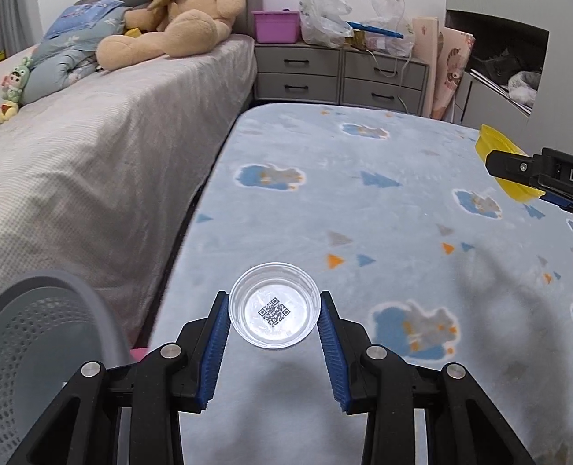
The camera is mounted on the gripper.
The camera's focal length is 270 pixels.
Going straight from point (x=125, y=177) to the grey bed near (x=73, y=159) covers 13.9 cm.
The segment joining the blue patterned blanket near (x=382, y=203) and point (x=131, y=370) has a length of 29.6 cm.
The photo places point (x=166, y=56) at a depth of 88.0 cm.
